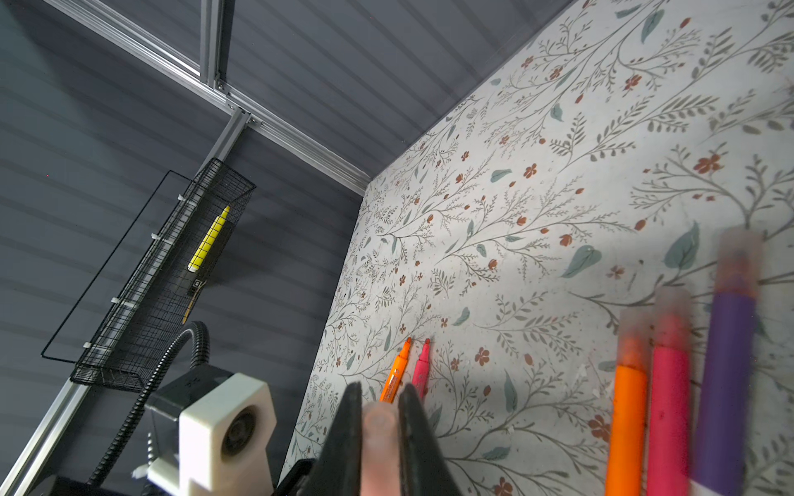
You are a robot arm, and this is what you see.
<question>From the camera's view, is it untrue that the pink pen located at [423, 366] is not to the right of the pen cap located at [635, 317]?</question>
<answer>no</answer>
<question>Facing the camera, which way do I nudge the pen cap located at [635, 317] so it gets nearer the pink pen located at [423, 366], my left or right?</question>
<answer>right</answer>
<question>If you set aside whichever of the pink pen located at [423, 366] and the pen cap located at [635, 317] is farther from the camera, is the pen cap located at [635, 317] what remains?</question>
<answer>yes</answer>
